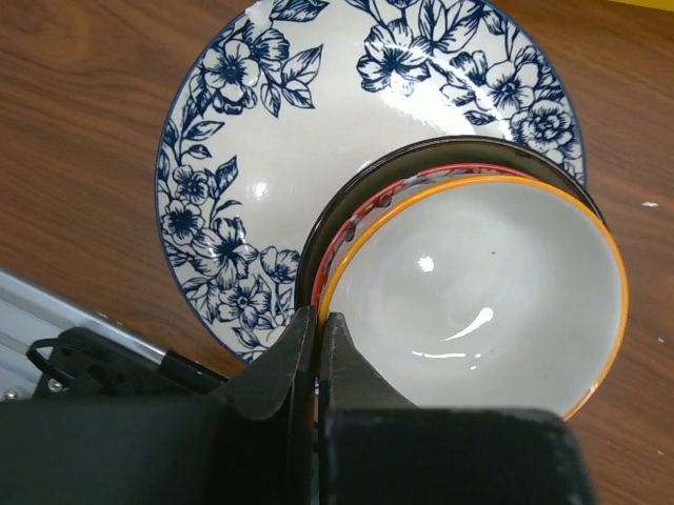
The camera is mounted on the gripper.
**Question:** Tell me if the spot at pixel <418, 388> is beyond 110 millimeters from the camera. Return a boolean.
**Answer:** True

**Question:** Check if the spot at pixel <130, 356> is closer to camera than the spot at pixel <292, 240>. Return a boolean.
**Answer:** False

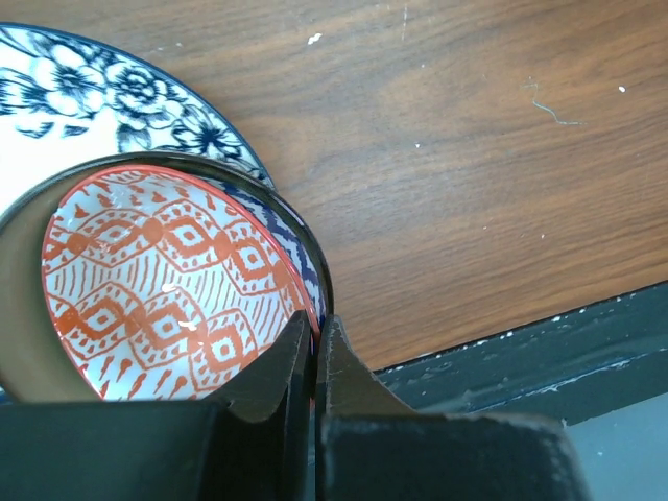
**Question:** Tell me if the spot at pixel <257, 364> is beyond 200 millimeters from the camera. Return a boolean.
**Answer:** False

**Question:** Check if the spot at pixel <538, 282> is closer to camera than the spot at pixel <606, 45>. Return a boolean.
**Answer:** False

